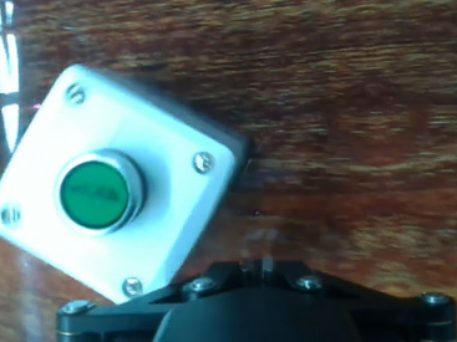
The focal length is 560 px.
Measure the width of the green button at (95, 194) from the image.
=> 0.023 m
